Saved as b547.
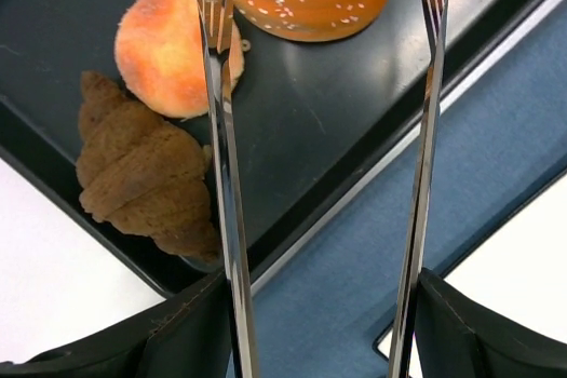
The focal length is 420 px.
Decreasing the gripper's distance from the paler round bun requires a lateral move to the left.
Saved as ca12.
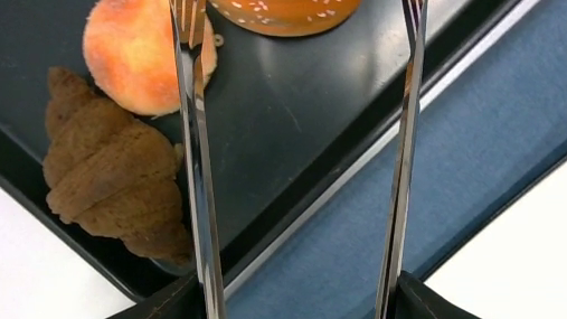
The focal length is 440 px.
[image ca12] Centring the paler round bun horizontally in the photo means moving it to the right.
